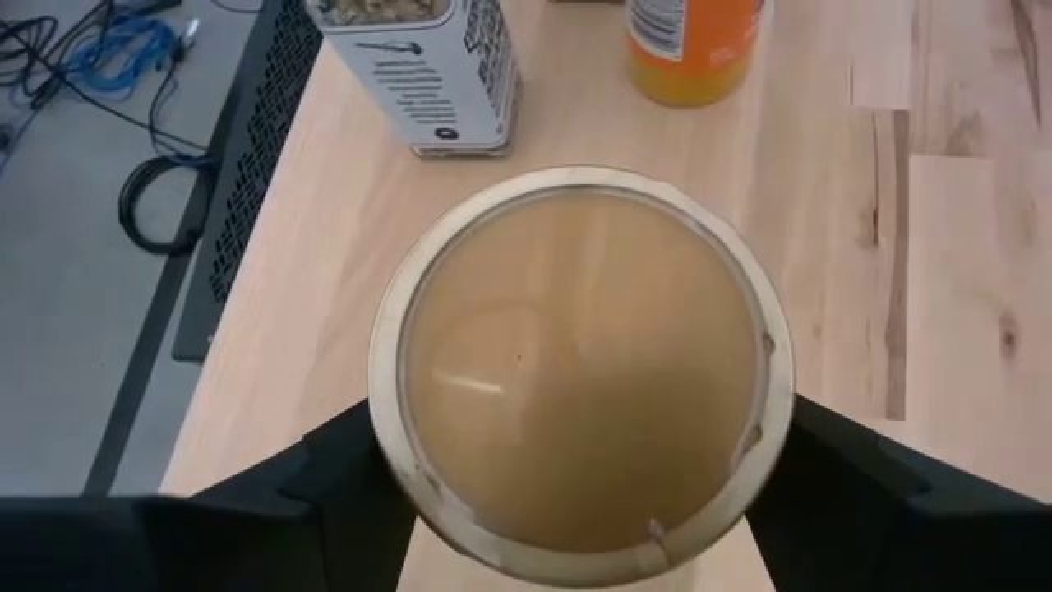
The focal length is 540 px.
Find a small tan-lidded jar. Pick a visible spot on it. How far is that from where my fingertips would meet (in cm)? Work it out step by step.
Where the fingertips would meet: pixel (579, 395), depth ≈ 11.0 cm
Small tan-lidded jar: pixel (582, 352), depth ≈ 7.8 cm
Ahead = object depth − fingertip depth = 7.8 − 11.0 = -3.2 cm
Right of the fingertips ≈ -0.2 cm
Down from the fingertips ≈ -1.2 cm
Distance = √(ahead² + right² + down²) = √((-3.2)² + (-0.2)² + (-1.2)²) = 3.4 cm
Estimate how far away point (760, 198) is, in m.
0.34
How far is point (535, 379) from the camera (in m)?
0.08
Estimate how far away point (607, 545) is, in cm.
7.0
